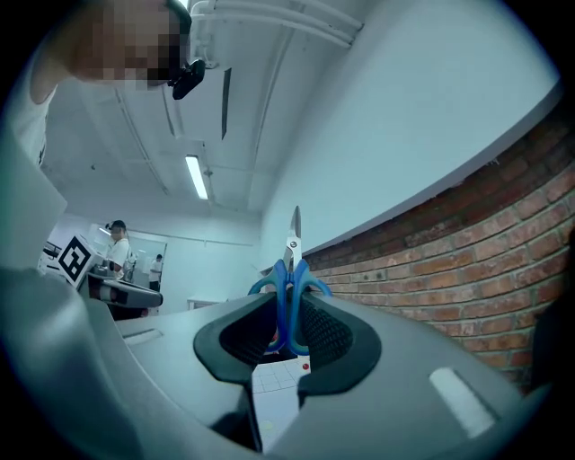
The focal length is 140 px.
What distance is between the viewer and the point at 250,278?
3.244m

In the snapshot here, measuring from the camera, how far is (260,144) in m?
1.888

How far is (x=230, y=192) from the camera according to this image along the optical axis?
10.284ft

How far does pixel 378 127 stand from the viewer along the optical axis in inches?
17.92

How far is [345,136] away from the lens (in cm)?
67.7

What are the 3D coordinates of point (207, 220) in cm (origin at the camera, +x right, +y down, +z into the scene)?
(-228.3, -14.7, 340.5)

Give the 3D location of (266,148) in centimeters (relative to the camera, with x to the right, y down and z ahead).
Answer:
(-37.1, -123.1, 197.3)

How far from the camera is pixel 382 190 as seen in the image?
1.489 ft

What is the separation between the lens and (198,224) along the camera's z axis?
3.276 metres

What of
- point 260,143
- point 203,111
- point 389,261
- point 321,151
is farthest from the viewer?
point 260,143

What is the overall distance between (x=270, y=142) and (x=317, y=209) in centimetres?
157.4

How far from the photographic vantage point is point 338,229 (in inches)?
27.29

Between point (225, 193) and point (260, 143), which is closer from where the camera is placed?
point (260, 143)

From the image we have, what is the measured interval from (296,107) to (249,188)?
2.019 m

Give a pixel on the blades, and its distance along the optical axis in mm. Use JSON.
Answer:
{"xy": [293, 235], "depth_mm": 140}

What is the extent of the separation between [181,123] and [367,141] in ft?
6.513

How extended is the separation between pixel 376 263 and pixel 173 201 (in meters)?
4.715
